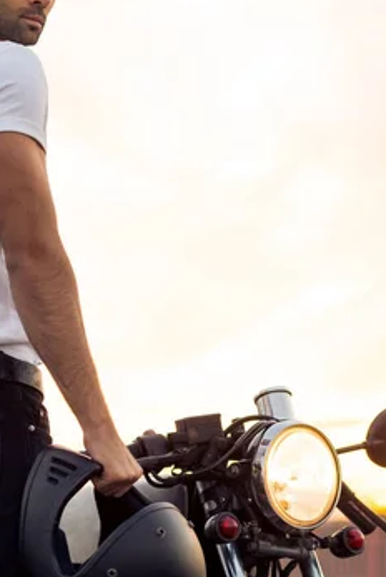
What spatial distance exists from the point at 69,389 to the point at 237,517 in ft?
1.53

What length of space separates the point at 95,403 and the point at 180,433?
1.23ft

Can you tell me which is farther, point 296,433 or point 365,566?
point 365,566

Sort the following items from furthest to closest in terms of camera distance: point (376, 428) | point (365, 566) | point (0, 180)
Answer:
point (365, 566)
point (376, 428)
point (0, 180)

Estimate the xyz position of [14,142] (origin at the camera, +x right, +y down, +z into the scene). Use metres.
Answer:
(-0.33, -0.27, 2.75)

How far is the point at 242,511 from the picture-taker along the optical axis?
3.02m

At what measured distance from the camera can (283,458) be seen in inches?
116

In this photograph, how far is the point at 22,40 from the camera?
119 inches

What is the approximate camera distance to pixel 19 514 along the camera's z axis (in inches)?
109

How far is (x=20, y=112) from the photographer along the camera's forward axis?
278 centimetres

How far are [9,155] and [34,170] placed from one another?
2.1 inches

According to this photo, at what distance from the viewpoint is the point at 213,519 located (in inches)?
116

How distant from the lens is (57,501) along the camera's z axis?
2.73m

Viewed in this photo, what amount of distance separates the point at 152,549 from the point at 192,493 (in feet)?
1.27

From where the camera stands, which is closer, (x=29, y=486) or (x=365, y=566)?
(x=29, y=486)

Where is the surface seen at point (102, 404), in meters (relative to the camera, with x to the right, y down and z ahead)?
(-0.17, 0.21, 2.80)

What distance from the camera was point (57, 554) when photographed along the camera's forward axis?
109 inches

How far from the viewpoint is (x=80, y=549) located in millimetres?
2922

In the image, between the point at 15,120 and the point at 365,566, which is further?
the point at 365,566

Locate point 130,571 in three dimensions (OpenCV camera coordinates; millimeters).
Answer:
(-112, 508, 2738)

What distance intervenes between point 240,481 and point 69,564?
1.36ft

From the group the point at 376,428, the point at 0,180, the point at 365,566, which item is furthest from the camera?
the point at 365,566

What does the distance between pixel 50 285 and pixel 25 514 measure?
0.42m
